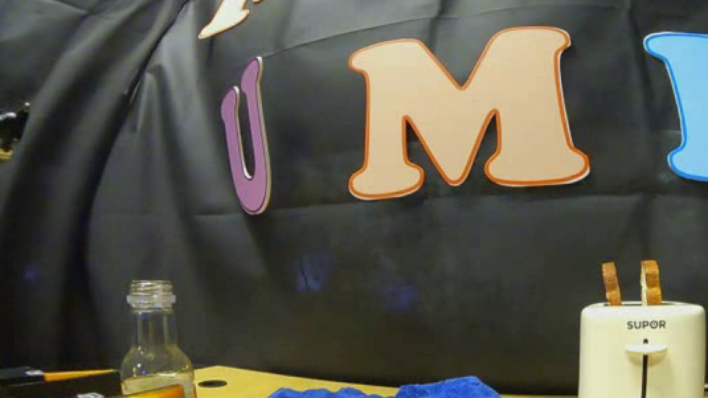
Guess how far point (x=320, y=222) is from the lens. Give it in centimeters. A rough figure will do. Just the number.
76

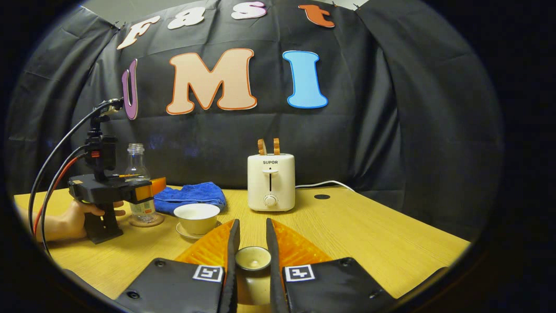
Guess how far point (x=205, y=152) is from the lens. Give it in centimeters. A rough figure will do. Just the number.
63

